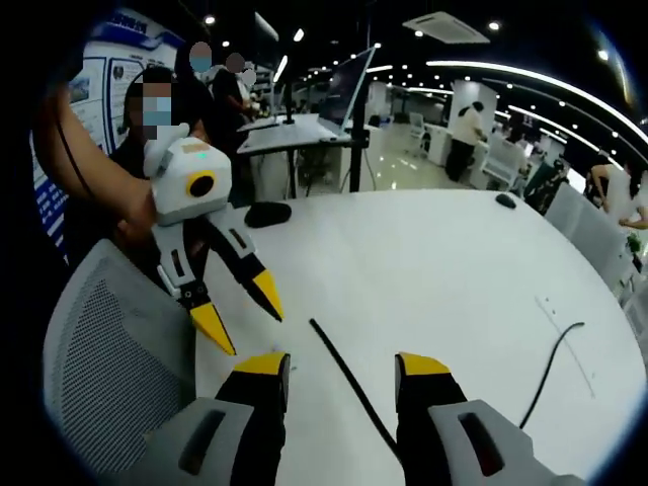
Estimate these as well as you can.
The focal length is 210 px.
i need the depth for the surface at (254, 348)
No need to be exact.

23 centimeters

More than 49 centimeters between the camera and the surface at (228, 298)? True or false?

False

How far off is the surface at (491, 227) from whoever took this picture? No need to be exact.

48 centimeters

